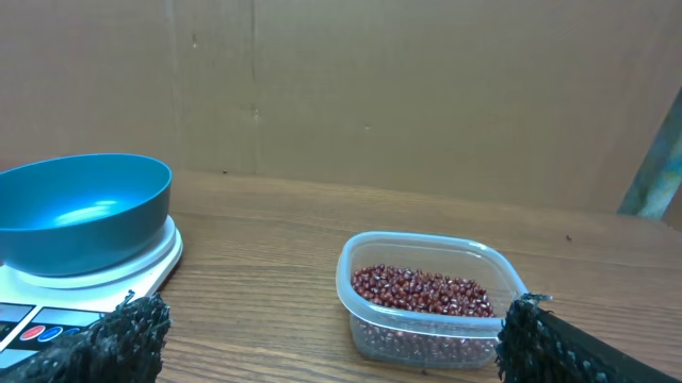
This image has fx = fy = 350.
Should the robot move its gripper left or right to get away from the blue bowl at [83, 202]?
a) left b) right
b
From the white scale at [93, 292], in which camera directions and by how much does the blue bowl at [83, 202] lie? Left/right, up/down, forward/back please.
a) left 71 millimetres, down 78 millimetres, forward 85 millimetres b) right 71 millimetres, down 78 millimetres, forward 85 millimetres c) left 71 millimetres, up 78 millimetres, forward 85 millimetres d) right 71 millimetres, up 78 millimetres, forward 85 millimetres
c
